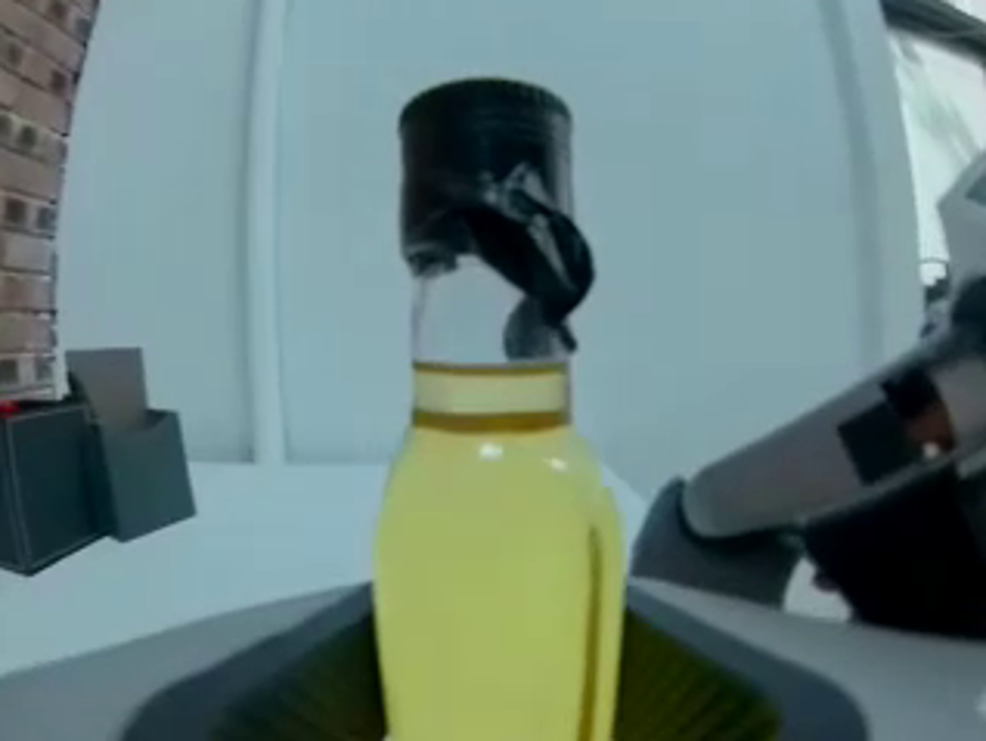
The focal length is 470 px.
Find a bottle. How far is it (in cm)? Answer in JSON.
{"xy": [497, 587], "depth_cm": 9.0}
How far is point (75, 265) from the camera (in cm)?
58.7
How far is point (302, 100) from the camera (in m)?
0.577
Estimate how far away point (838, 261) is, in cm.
55.2
